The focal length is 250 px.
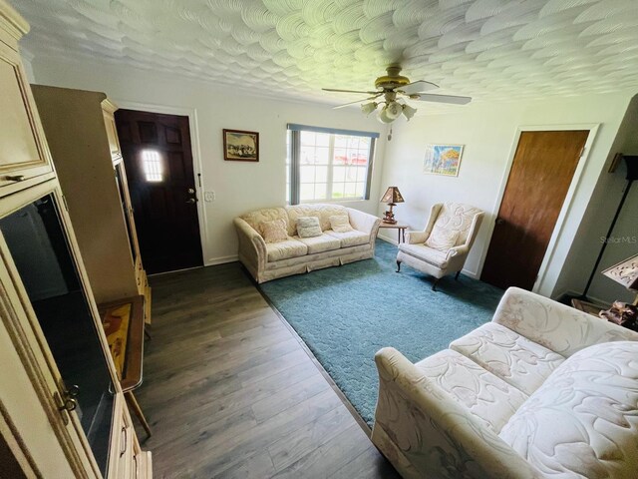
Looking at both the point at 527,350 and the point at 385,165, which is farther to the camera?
the point at 385,165

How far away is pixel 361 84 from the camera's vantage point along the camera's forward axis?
8.60ft

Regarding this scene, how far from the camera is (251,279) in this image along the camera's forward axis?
333 cm

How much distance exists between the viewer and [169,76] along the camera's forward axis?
277cm

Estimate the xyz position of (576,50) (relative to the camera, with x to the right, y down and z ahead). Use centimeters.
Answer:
(163, -120, 160)

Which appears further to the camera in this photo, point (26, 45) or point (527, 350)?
point (26, 45)

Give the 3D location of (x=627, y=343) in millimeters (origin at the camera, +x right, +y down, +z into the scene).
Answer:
(1459, 492, 1189)

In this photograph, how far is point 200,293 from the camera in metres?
2.95

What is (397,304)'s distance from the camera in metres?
2.92

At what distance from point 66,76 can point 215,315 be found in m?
2.70

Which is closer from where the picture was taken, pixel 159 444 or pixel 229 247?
pixel 159 444

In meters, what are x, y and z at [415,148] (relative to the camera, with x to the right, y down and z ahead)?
(1.65, -1.56, 4.31)

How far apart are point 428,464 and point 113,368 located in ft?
4.67

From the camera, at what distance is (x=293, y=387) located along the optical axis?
1.86m

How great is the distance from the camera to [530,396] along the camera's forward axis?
50.6 inches

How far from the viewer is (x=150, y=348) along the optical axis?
6.97 feet

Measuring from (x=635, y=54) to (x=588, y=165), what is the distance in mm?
1369

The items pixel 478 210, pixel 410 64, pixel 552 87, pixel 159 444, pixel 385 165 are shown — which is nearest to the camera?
pixel 159 444

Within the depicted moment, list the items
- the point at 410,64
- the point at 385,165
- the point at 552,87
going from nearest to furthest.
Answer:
the point at 410,64 → the point at 552,87 → the point at 385,165

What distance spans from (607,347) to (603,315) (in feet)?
3.99

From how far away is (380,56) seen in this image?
1845 millimetres

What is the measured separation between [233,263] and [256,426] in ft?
8.15

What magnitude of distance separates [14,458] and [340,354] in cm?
196
